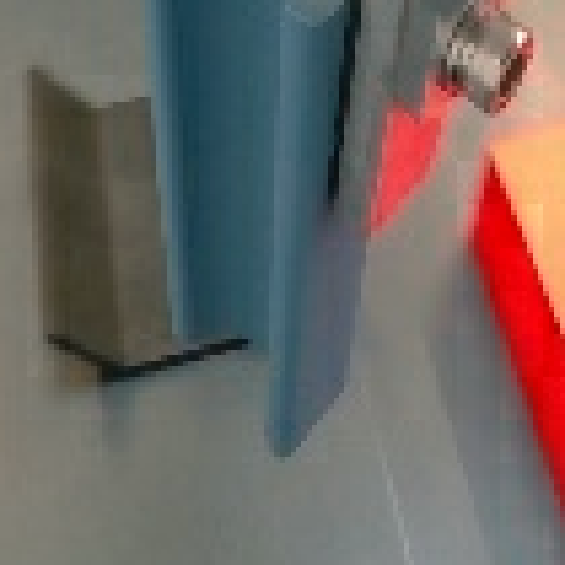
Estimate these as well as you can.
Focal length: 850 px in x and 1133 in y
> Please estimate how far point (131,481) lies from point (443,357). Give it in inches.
It's about 5.5 in.
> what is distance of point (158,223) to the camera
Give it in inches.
Point (158,223) sits about 15.7 in away.
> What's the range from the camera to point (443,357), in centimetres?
Looks like 37.6 cm.
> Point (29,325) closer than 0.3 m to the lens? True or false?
false
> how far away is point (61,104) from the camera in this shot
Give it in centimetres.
I'd estimate 40.6 cm.
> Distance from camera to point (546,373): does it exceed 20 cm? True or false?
true
